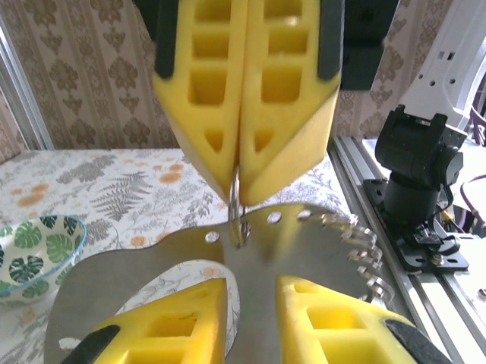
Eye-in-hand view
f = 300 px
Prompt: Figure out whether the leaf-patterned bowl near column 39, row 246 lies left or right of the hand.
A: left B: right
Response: A

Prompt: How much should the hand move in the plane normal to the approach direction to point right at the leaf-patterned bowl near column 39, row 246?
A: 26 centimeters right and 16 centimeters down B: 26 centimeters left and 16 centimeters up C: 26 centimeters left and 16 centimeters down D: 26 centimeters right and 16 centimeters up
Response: C

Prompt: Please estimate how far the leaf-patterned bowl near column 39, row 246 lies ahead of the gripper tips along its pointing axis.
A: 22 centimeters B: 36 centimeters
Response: A

